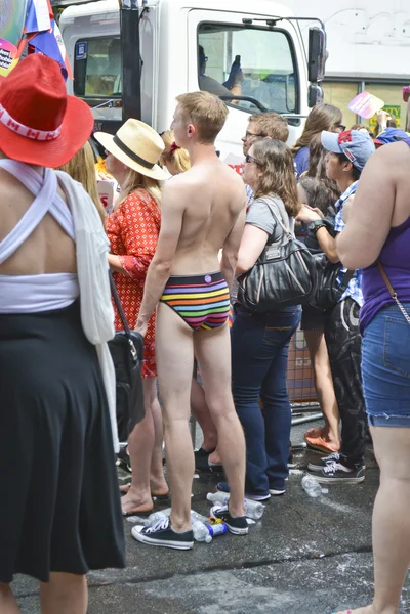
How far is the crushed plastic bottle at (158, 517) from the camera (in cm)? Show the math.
Endpoints: (143, 522), (170, 511)
True span ≈ 13.9 cm
Span in pixels = √((170 − 143)² + (522 − 511)²) = 29 px
Focal length ≈ 1680 px
Depth = focal length × true span ÷ span in pixels = 1680 × 13.9 ÷ 29 = 805.2 cm
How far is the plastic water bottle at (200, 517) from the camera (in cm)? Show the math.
Endpoints: (190, 511), (209, 521)
True span ≈ 10.6 cm
Span in pixels = √((209 − 190)² + (521 − 511)²) = 21 px
Depth = focal length × true span ÷ span in pixels = 1680 × 10.6 ÷ 21 = 848.0 cm
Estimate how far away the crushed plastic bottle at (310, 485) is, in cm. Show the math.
Endpoints: (303, 477), (319, 497)
True span ≈ 14.4 cm
Span in pixels = √((319 − 303)² + (497 − 477)²) = 26 px
Depth = focal length × true span ÷ span in pixels = 1680 × 14.4 ÷ 26 = 930.5 cm
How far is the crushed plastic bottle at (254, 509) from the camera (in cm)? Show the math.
Endpoints: (254, 501), (254, 520)
True span ≈ 10.0 cm
Span in pixels = 520 − 501 = 19 px
Depth = focal length × true span ÷ span in pixels = 1680 × 10.0 ÷ 19 = 884.2 cm
